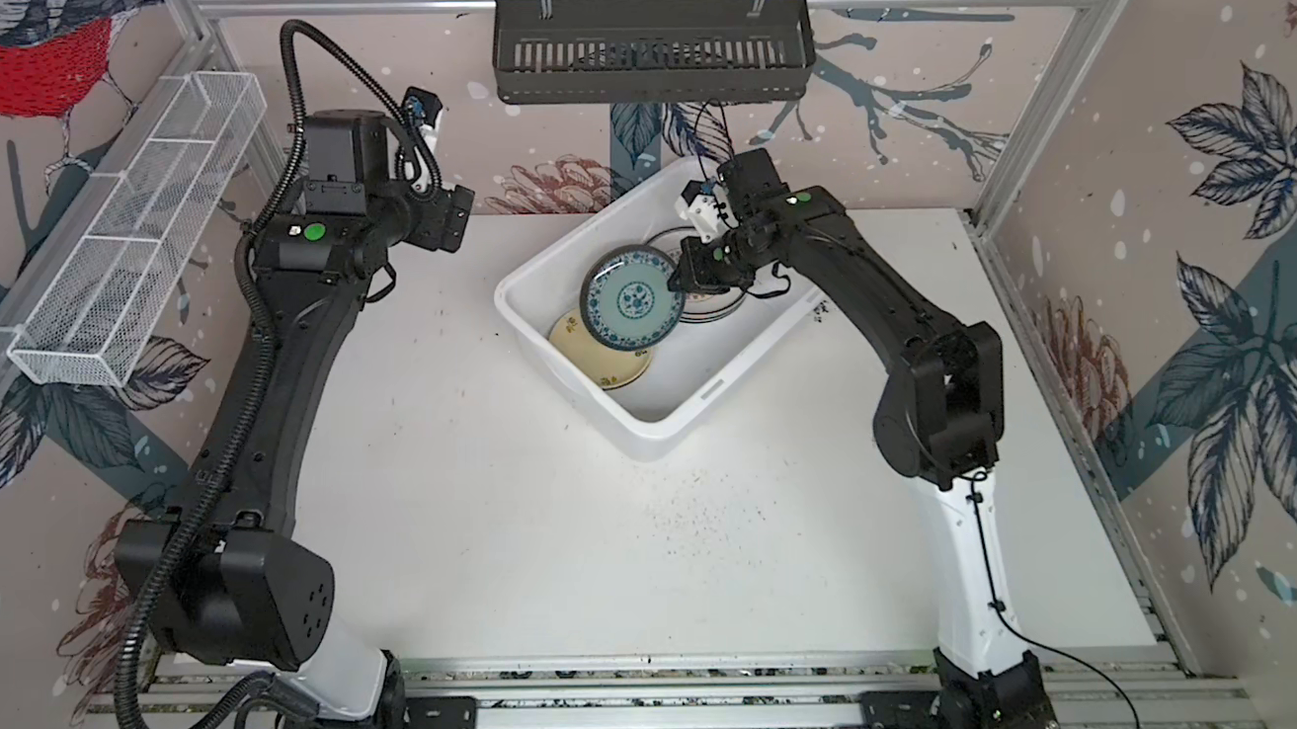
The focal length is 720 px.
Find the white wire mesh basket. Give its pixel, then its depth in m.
(103, 308), 0.725 m
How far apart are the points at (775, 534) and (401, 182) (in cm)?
61.4
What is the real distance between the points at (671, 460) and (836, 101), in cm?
60.2
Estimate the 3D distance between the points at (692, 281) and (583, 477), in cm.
30.0
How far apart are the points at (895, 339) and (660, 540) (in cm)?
42.5
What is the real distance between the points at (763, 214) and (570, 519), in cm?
45.2
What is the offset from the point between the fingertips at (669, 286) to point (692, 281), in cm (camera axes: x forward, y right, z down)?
-11.2, 1.9, -0.8
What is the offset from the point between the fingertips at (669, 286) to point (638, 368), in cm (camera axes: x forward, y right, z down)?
3.6, -4.0, 11.6
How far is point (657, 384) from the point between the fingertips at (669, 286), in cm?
14.3
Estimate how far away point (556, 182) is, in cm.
122.5
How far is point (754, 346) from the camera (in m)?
0.895
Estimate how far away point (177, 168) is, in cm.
87.2
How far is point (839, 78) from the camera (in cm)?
108.1
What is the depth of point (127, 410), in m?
0.853
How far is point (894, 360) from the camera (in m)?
0.594
